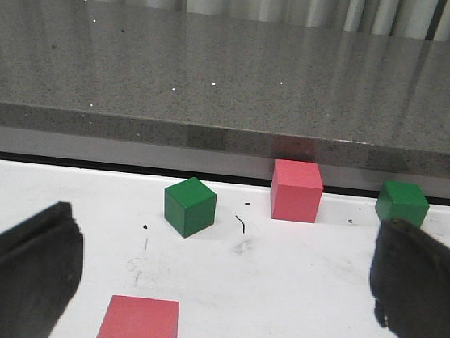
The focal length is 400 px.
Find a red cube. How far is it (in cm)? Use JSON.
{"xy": [296, 189], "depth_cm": 51.1}
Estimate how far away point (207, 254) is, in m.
0.477
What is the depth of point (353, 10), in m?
1.069
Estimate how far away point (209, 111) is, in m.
0.590
